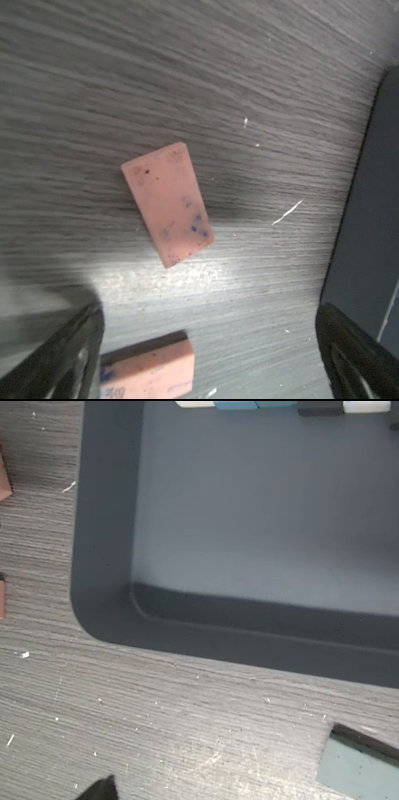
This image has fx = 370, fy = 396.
1. Which is at a greater distance from the camera, the grey eraser seen at x=361, y=776 or the storage box seen at x=102, y=480?
storage box
2. Would the point at x=394, y=515 be more than 0.4 metres from the camera in this shot? True or false?
false
3. How far does the camera sit from the point at x=195, y=618 in metres? Digits only.
0.241
4. Which is further into the scene, the point at x=35, y=466 or the point at x=175, y=643?
point at x=35, y=466
